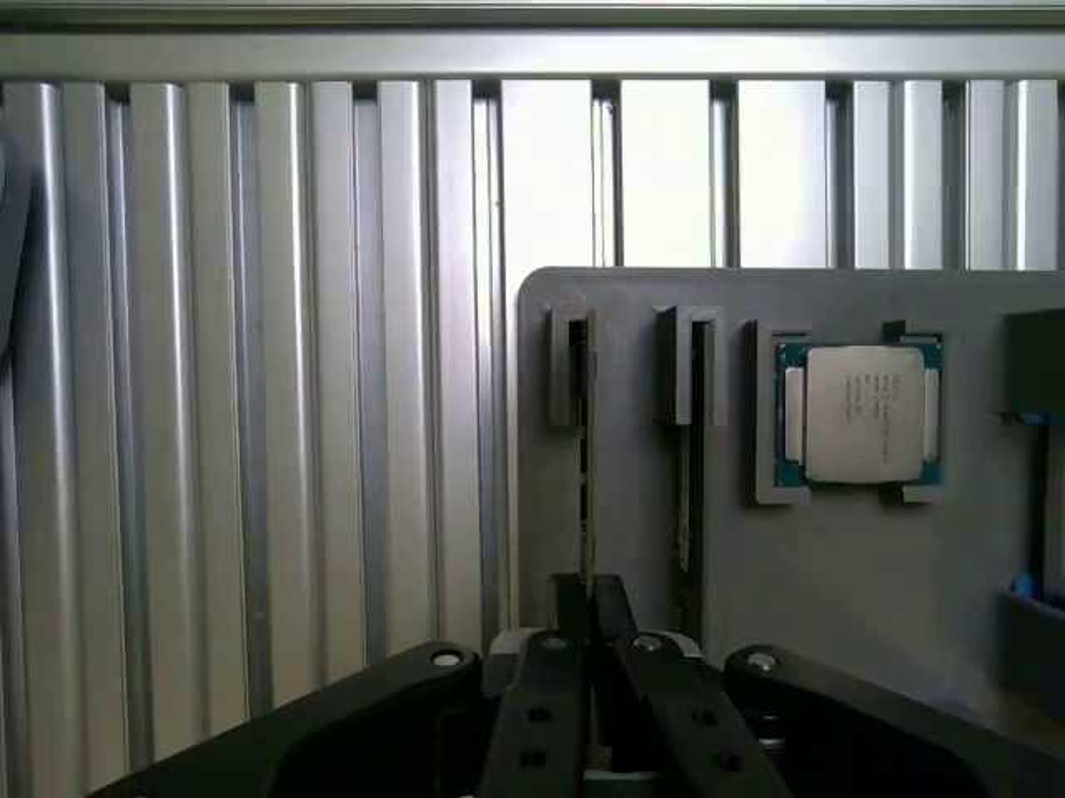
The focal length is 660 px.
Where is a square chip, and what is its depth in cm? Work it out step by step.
Location: (859, 406)
Edge pixels: (779, 413), (937, 413)
Span in pixels = 937 - 779 = 158 px
True span ≈ 5.0 cm
Depth = focal length · true span / span in pixels = 660 · 5.0 / 158 = 20.9 cm
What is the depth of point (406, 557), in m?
0.219
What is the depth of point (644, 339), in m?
0.210
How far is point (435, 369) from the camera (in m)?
0.219
